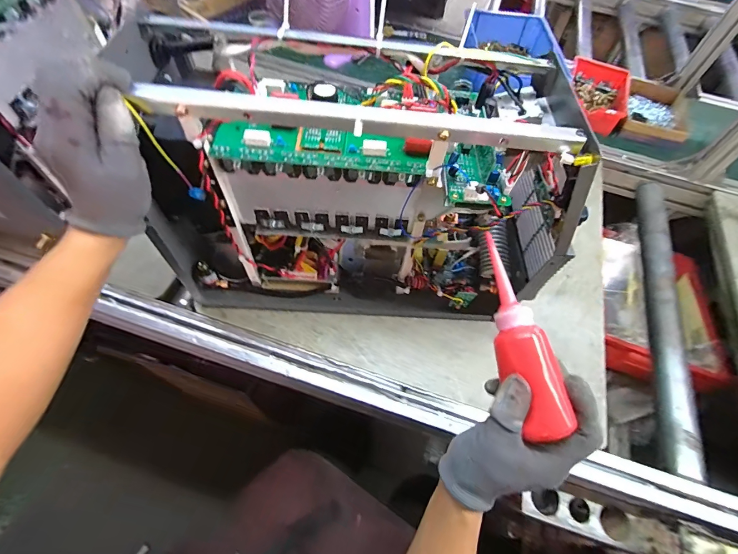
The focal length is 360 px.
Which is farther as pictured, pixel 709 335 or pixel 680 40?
pixel 680 40

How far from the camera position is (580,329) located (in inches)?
20.92

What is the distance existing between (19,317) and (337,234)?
0.290m

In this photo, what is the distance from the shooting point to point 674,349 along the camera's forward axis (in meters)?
0.535

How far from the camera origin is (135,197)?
0.311m

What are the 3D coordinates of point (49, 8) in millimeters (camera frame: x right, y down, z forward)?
(-433, -365, 507)

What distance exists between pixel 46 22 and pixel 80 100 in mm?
399

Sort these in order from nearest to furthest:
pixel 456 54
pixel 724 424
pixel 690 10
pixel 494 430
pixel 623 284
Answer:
pixel 494 430 → pixel 456 54 → pixel 724 424 → pixel 623 284 → pixel 690 10

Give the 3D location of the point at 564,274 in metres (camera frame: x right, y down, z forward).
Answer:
(0.330, -0.003, 0.583)

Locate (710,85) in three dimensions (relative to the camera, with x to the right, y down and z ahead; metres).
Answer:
(1.223, -0.682, 1.232)

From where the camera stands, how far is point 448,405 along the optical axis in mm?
464

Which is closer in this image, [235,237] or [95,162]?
[95,162]

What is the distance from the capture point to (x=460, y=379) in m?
0.482

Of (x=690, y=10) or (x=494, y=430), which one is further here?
(x=690, y=10)

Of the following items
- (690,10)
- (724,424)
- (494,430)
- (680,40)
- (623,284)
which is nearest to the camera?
(494,430)

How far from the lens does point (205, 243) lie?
514 millimetres

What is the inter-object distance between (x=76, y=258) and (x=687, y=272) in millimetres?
1134

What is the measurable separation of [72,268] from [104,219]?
2.04 inches

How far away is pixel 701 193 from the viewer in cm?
73.6

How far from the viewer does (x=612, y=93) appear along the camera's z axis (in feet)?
2.711

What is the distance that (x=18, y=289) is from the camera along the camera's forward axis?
0.302 metres

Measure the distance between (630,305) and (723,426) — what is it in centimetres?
27.0

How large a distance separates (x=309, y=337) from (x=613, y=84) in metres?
0.927
